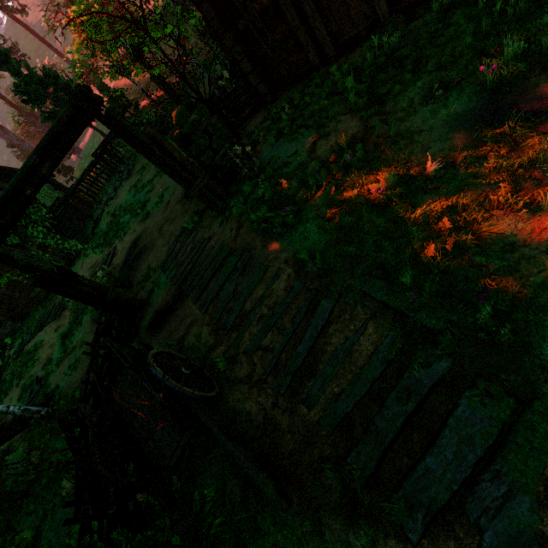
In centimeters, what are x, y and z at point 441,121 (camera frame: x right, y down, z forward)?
(241, -220, 395)

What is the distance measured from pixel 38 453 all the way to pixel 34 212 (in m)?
5.76

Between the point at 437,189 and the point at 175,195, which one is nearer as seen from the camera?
the point at 437,189

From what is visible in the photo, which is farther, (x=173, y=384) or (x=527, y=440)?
(x=173, y=384)

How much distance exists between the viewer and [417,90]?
449 centimetres

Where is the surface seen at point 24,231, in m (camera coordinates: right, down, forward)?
(-5.21, -0.88, 5.72)

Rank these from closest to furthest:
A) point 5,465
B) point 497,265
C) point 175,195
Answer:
point 5,465, point 497,265, point 175,195

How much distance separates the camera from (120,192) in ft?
51.7

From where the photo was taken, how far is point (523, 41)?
126 inches

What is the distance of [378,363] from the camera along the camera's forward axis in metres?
3.00

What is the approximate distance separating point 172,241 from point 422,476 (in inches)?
315

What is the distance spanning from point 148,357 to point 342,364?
2.56 meters

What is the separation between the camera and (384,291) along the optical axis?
131 inches

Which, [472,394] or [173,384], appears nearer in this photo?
[472,394]

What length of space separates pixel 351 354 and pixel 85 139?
2246 inches

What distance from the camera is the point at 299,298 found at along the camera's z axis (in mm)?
4176

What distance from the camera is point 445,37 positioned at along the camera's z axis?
456 cm

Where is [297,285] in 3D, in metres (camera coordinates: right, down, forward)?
(0.37, 0.18, 4.30)

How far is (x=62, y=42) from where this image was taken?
5222 centimetres

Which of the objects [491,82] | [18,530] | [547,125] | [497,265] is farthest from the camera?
[18,530]

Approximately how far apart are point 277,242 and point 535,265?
11.5 ft

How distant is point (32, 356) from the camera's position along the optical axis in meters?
12.6

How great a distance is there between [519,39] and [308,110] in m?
4.18
